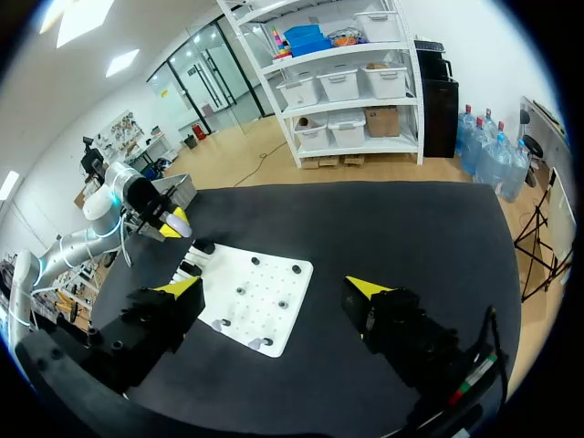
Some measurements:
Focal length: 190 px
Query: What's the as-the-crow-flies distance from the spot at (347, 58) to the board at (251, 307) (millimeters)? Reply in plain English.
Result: A string stretched from the spot at (347, 58) to the board at (251, 307) would measure 1884 mm.
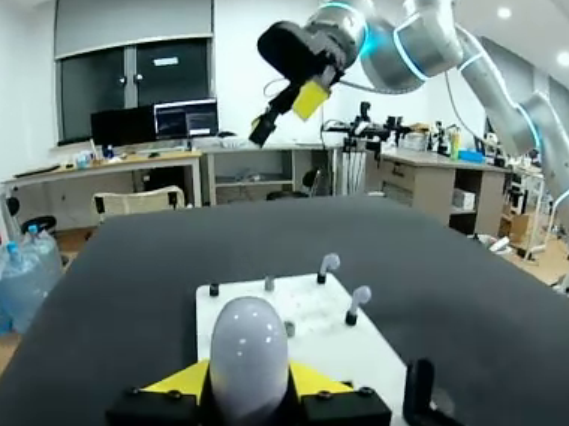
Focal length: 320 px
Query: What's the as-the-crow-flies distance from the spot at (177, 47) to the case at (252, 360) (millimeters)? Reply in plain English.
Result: A string stretched from the spot at (177, 47) to the case at (252, 360) would measure 3087 mm.
